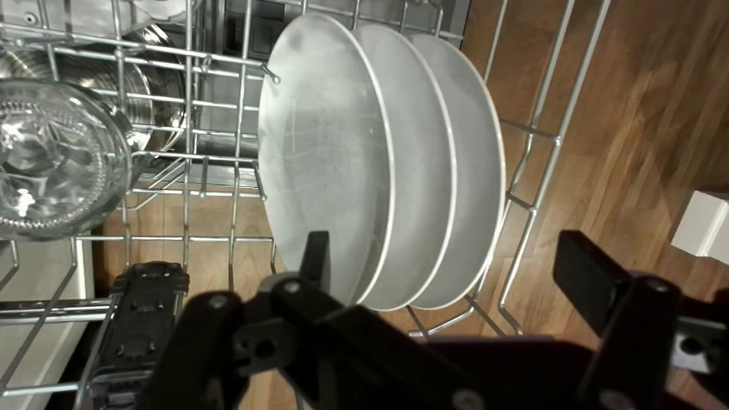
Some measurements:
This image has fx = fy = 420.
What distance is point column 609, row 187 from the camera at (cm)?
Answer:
Estimated at 129.7 centimeters.
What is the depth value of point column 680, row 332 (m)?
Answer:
I'd say 0.101 meters.
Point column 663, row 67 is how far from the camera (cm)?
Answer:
About 117.9 centimeters from the camera.
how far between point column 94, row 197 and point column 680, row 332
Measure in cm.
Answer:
Close to 23.1 centimeters.
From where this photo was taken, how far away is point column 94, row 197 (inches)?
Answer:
7.8 inches from the camera.
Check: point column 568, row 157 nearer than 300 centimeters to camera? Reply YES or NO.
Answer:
YES
